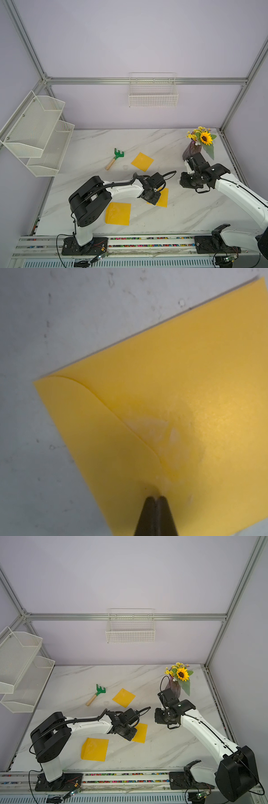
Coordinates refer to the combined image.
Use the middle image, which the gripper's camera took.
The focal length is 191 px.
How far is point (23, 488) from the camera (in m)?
0.091
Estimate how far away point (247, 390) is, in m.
0.093
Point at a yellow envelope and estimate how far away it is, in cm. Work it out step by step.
Pixel: (199, 396)
Opposite edges: (148, 330), (239, 530)
Size in pixels = √((239 − 148)² + (530 − 330)²) = 220 px
Actual size ≈ 11.1 cm
Depth = focal length × actual size / size in pixels = 191 × 11.1 / 220 = 9.6 cm
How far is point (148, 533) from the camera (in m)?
0.070
